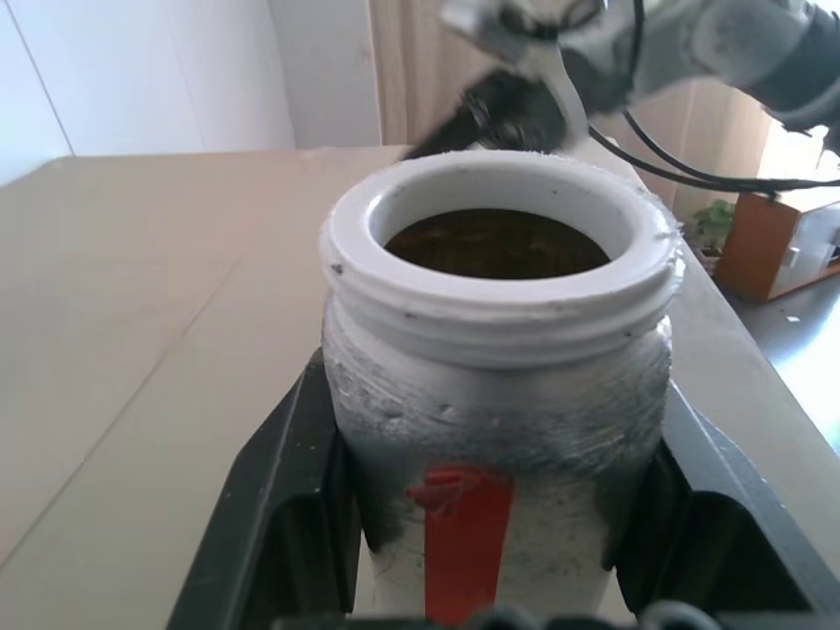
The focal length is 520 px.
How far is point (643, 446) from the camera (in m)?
0.06
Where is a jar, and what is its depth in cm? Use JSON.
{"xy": [500, 403], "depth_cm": 5.4}
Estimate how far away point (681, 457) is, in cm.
6.3
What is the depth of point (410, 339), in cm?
5.3
